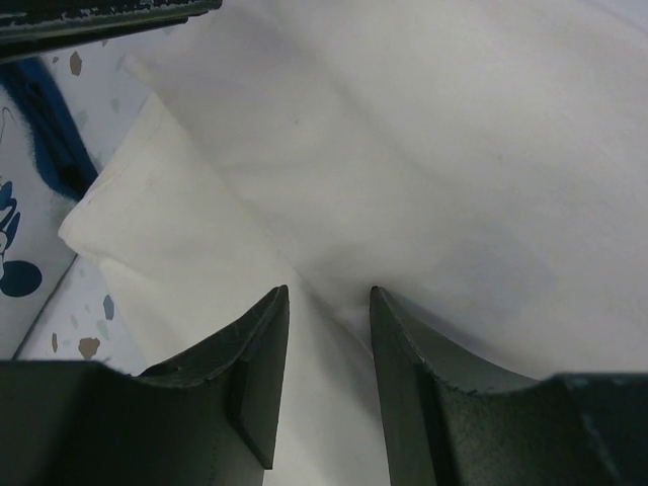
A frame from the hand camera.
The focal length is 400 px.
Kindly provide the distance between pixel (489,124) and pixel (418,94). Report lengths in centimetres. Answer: It's about 2.9cm.
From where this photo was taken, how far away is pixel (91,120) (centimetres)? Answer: 26.0cm, roughly.
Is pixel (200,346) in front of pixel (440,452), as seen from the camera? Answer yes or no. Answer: no
